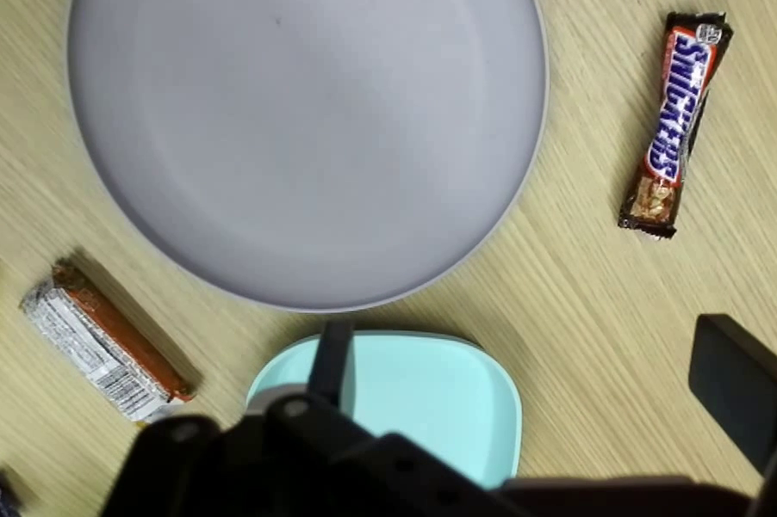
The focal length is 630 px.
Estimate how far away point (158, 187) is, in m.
0.38
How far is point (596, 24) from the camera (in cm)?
35.8
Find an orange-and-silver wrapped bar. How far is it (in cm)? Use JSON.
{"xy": [107, 344], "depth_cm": 39.2}
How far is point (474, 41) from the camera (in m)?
0.35
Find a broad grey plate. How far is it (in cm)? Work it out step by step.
Position in the image: (331, 142)
Opposite edges: (83, 141), (538, 141)
Size in the image = 538 − 83 = 455 px
Physical size ≈ 26.1 cm
Depth = focal length × physical size / size in the image = 630 × 26.1 / 455 = 36.1 cm
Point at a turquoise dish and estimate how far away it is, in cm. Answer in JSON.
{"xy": [443, 399], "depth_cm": 44.7}
